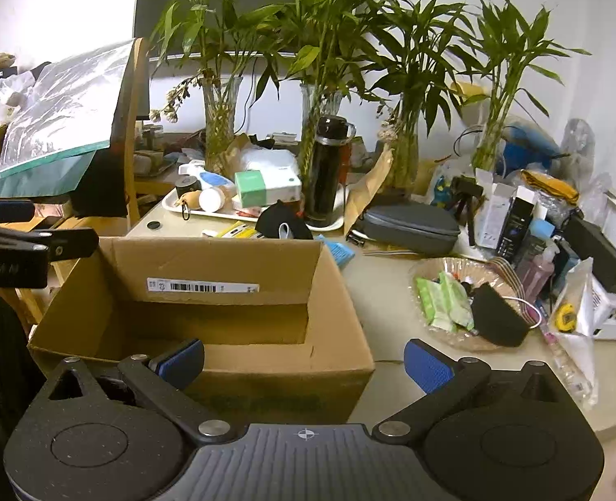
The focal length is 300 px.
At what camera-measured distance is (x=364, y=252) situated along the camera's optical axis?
0.612 metres

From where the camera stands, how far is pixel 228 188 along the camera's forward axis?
0.670 metres

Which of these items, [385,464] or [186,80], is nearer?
[385,464]

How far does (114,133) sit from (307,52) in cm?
51.6

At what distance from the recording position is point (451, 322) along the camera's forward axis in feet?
1.418

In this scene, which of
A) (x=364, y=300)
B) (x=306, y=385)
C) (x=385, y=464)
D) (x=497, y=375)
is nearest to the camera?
(x=385, y=464)

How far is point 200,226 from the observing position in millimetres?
619

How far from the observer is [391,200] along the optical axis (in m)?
0.641

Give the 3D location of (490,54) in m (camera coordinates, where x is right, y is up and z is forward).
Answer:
(0.479, 0.526, 0.585)

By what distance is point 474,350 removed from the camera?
409mm

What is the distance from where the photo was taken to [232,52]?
0.609 m

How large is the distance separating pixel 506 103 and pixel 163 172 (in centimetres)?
113.3

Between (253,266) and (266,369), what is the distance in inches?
5.36

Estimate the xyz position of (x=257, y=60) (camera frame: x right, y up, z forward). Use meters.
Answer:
(-0.201, 0.771, 1.062)

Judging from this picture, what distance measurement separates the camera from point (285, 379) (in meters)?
0.186

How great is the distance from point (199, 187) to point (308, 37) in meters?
0.434

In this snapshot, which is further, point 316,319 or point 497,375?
point 316,319

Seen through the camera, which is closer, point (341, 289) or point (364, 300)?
point (341, 289)

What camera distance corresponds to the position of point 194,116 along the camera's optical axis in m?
1.211

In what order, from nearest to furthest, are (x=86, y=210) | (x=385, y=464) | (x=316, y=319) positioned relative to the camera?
(x=385, y=464)
(x=316, y=319)
(x=86, y=210)

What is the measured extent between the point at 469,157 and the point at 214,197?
0.653 meters

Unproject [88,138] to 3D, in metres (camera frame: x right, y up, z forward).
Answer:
(-0.562, 0.298, 0.605)

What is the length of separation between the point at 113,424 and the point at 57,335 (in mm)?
227
